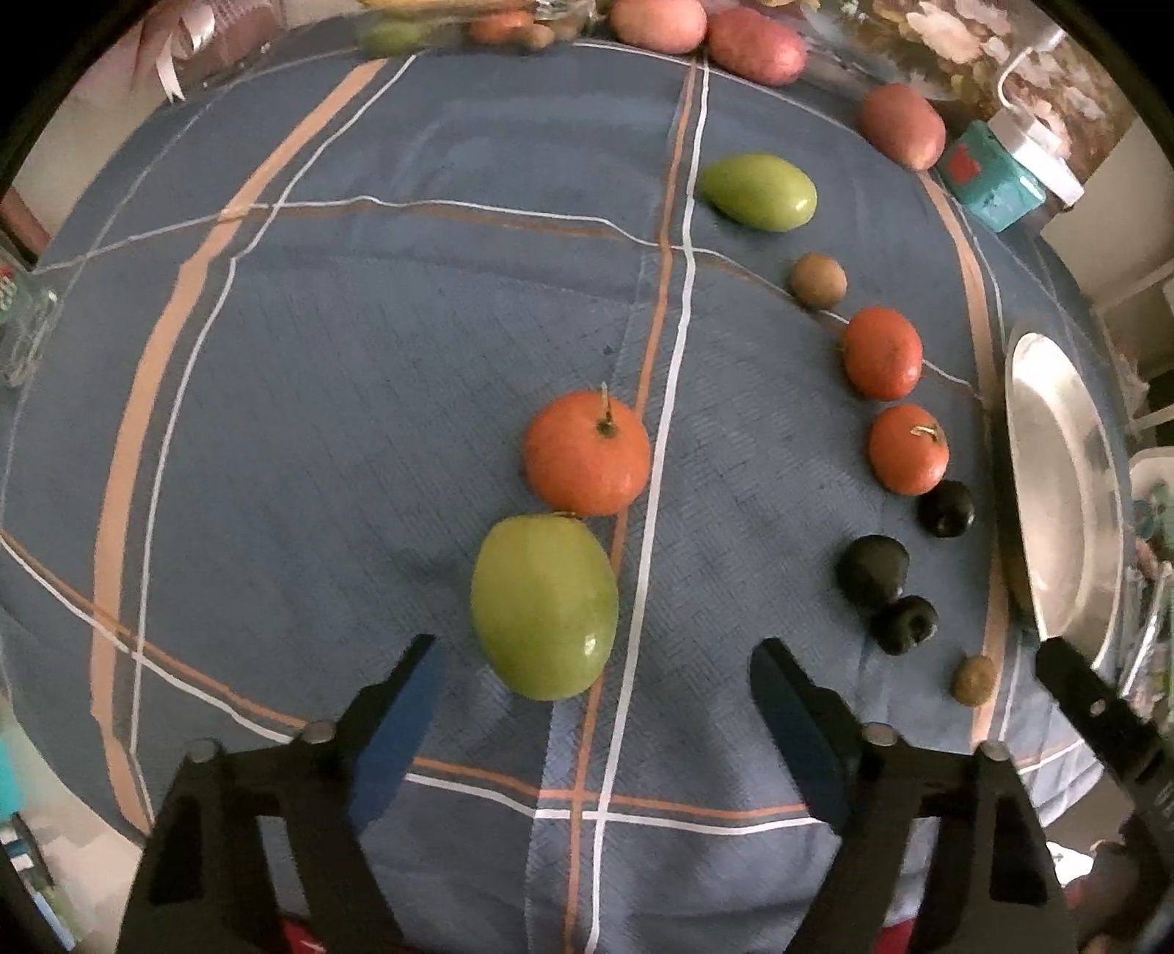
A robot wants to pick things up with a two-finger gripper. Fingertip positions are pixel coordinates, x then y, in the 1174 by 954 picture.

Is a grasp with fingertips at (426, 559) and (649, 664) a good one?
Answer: Yes

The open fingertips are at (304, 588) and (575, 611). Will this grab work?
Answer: No

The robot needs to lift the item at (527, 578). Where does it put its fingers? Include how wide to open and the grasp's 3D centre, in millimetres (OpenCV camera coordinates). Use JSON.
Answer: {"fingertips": [[442, 605], [649, 605]], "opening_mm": 59, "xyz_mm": [-13, 26, 124]}

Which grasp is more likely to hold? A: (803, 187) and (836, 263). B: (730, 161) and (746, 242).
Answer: B

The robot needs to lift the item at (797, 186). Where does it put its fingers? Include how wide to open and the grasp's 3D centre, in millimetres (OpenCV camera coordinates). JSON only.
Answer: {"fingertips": [[690, 172], [814, 236]], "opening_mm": 65, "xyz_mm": [74, -144, 161]}

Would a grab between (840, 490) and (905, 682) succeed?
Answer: Yes

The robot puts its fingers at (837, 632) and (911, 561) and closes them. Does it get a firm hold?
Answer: Yes

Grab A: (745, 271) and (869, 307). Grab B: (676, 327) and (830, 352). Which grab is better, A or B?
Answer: A

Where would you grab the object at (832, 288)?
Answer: [[752, 268], [863, 302]]

